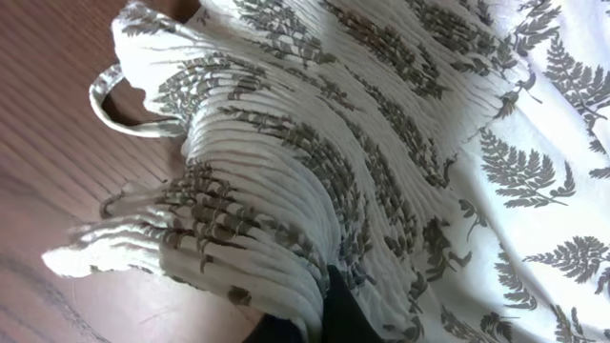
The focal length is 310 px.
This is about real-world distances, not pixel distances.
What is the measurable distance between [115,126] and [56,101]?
0.033m

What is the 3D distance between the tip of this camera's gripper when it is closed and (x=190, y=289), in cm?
13.7

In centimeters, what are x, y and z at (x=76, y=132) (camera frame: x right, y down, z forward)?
(-13.2, -2.2, 17.5)

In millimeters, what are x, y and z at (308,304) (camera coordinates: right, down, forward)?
(0, 30, 70)

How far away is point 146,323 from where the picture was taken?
0.200 metres

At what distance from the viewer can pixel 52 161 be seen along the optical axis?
0.175 meters

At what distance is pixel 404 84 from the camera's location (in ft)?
0.611

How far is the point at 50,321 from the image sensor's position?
0.189 metres

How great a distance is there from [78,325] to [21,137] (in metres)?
0.119

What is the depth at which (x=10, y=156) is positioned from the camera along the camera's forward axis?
0.171 metres

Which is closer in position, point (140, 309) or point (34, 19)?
point (34, 19)

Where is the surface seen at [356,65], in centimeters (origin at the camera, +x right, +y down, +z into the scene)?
(2.9, -6.1, 17.6)

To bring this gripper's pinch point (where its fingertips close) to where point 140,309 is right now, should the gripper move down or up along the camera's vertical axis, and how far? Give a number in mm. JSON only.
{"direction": "down", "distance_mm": 55}

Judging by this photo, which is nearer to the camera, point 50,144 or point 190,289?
point 50,144

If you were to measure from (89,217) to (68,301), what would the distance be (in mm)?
55

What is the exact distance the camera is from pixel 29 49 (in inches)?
6.50

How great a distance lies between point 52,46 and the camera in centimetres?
16.7

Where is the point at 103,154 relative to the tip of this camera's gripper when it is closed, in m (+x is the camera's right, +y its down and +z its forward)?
(-0.118, -0.044, 0.084)

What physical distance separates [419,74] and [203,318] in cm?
21.1

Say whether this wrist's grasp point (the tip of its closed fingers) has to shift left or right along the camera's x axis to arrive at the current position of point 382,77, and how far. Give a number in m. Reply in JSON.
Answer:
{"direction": "right", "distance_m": 0.045}

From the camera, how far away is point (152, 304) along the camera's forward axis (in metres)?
0.199

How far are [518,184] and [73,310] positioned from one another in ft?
0.984

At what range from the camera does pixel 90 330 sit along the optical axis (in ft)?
0.636

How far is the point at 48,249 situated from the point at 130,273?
0.048m

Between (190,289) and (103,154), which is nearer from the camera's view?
(103,154)
